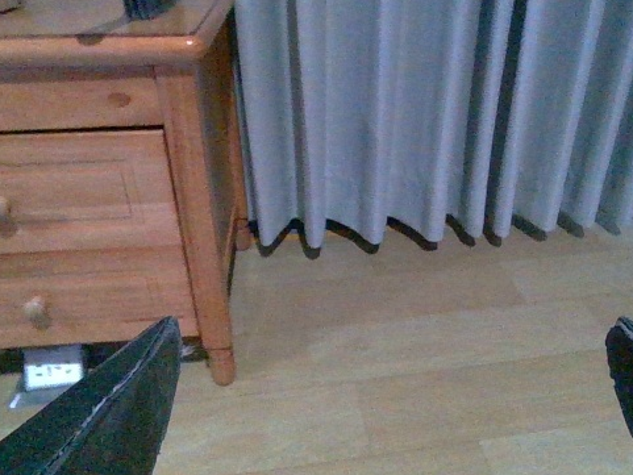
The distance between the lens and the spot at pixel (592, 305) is 94.4 centimeters.
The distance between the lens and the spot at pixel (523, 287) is 99.8 centimeters.
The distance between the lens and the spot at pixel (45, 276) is 66.0 centimeters.
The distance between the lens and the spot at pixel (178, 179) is 59.9 centimeters.
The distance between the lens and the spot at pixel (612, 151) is 96.3 centimeters.
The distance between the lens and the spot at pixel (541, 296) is 97.6 centimeters.
